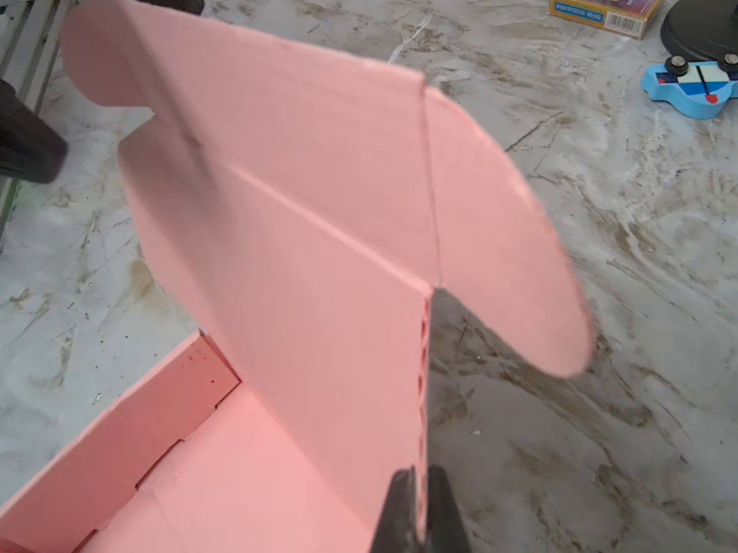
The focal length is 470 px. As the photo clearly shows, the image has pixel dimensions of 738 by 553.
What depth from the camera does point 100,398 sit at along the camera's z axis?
27.7 centimetres

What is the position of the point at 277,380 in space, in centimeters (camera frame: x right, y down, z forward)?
(-3.3, 3.5, 18.6)

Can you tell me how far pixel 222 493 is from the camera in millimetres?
236

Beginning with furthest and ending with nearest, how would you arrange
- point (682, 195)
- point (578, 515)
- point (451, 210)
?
1. point (682, 195)
2. point (578, 515)
3. point (451, 210)

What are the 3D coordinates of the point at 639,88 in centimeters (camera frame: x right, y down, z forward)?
(21.6, -14.0, 34.4)

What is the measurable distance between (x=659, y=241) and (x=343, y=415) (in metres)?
0.23

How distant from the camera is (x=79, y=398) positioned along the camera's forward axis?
11.04 inches

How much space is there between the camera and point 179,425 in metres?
0.25

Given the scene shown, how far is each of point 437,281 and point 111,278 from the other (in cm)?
29.1

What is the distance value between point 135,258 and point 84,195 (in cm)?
8.3

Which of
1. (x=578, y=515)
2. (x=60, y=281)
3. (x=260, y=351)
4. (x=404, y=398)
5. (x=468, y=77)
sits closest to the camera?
(x=404, y=398)

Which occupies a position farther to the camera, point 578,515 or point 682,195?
point 682,195

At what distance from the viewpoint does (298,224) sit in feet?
0.40

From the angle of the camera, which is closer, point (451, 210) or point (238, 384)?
point (451, 210)

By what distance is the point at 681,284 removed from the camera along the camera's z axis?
254 millimetres

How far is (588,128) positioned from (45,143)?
32.7cm

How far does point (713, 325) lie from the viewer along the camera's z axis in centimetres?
24.0

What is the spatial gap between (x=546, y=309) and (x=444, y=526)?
3.7 centimetres

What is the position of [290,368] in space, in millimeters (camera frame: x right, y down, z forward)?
(-26, 28, 170)

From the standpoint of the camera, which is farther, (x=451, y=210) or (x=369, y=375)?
(x=369, y=375)

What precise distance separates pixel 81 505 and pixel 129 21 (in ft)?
0.63

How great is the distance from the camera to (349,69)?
7.7 cm

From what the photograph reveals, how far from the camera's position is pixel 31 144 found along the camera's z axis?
0.12m
